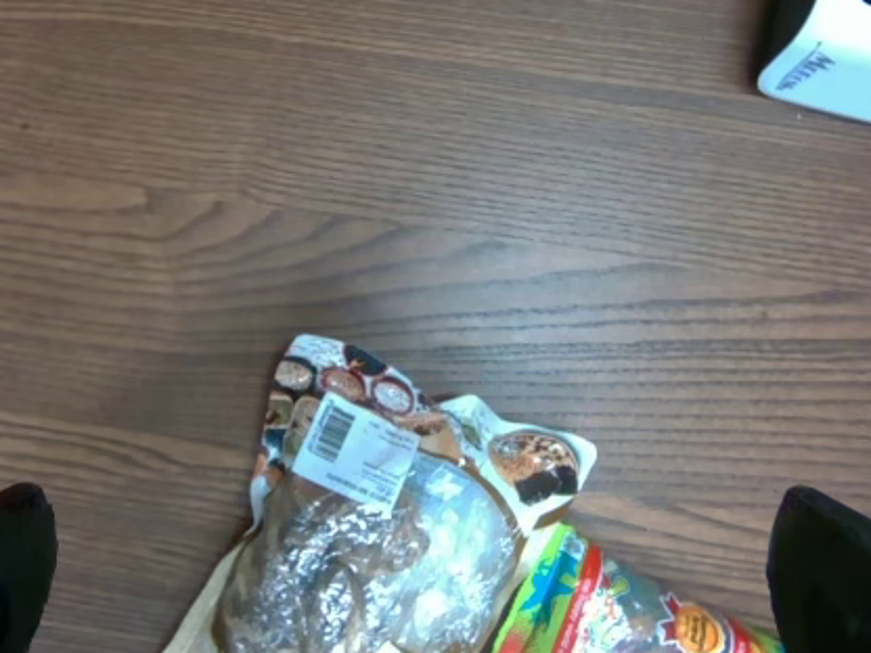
Operator: What's the remaining forward stroke to the snack pouch @ (415, 490)? No need to be exact.
Robot: 0.16m
Operator: How far left/right must the TCP travel to sit in line with the white barcode sticker? No need to be exact.
Robot: 0.02m to the left
Operator: What forward distance along the gripper's axis separates the fingertips from the white barcode sticker? No need to be exact.
Robot: 0.17m
